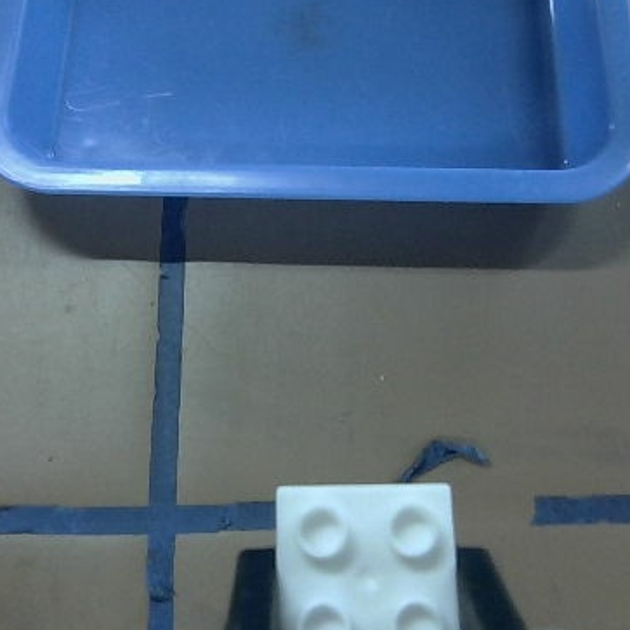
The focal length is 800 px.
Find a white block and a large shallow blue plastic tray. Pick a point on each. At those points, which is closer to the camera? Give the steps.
White block: pixel (367, 590), depth ≈ 13.8 cm
Large shallow blue plastic tray: pixel (401, 47), depth ≈ 36.1 cm
Comparison: 13.8 < 36.1
Closer to the camera: white block
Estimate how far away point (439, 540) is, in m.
0.14
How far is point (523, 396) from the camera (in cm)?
30.7
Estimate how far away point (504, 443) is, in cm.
30.1
